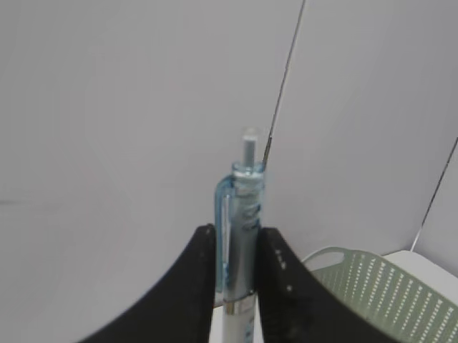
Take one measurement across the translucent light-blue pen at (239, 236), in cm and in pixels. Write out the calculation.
Actual size ≈ 1.3 cm
Opposite edges: (216, 235), (257, 237)
Size in pixels = √((257 - 216)² + (237 - 235)²) = 41 px
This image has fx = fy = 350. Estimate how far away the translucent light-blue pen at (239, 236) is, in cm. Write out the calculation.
Distance from the camera = focal length · actual size / size in pixels = 350 · 1.3 / 41 = 11.1 cm
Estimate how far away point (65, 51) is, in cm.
24.7
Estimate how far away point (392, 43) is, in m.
0.418
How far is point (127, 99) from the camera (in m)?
0.280
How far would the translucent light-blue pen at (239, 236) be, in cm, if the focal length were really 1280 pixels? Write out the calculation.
Distance from the camera = focal length · actual size / size in pixels = 1280 · 1.3 / 41 = 40.6 cm
